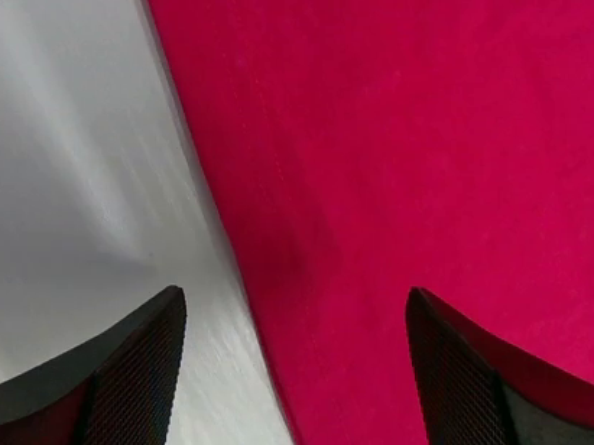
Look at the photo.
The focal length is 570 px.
The distance from the camera to the surface at (305,165) comes out to 6.5 in.
Measured point to point, the surface at (305,165) and the surface at (474,229) are 2.7 in apart.
Of the surface at (474,229) and the surface at (72,435), the one with the larger depth is the surface at (474,229).
In this image, the depth of the surface at (122,262) is roughly 5.9 in.
In the real scene, the surface at (122,262) and the surface at (72,435) are separated by 3.0 in, point to point.
The surface at (560,182) has a depth from the camera of 8.2 in.
